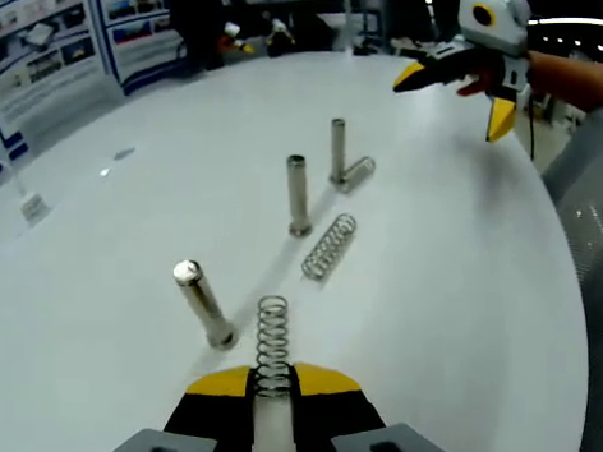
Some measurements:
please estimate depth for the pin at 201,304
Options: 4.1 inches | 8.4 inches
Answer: 4.1 inches
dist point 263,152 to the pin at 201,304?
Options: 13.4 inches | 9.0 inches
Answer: 9.0 inches
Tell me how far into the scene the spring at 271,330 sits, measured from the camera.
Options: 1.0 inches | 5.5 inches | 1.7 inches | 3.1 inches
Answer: 5.5 inches
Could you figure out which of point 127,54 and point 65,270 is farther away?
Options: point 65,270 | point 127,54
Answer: point 127,54
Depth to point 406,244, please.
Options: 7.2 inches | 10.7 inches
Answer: 7.2 inches
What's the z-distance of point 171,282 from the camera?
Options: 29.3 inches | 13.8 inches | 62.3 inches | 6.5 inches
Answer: 6.5 inches
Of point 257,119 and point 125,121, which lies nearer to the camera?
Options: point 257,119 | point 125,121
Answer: point 257,119
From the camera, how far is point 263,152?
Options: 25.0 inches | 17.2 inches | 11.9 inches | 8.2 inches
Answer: 11.9 inches
